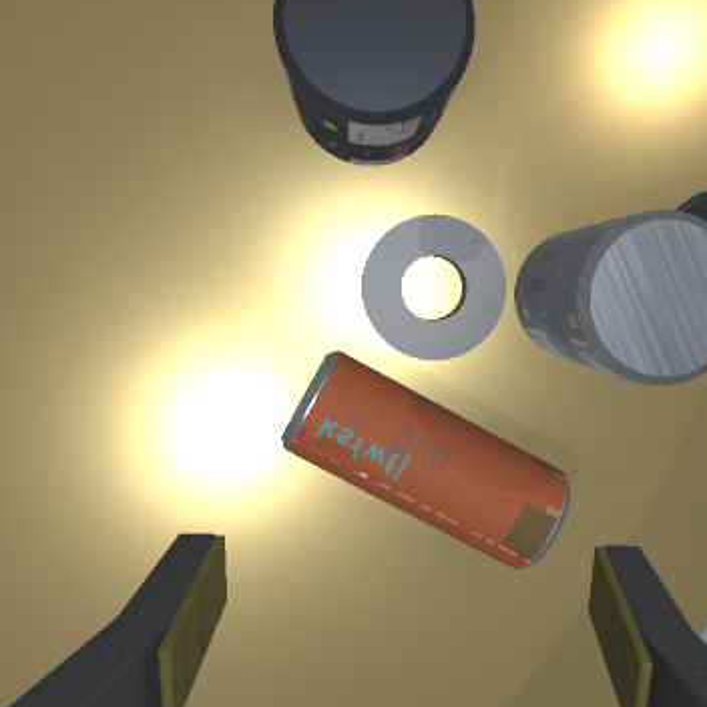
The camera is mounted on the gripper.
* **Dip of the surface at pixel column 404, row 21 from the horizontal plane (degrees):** 0
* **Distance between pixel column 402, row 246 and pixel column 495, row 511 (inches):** 5.2
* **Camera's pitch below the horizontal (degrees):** 85
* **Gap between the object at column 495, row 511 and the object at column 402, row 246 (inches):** 0.5
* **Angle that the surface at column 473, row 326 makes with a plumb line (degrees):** 90
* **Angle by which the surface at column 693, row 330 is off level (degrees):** 0
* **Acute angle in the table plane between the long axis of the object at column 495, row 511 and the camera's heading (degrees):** 61
